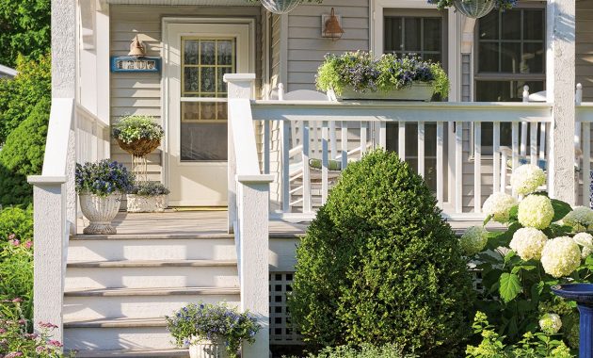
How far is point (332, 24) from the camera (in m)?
8.766
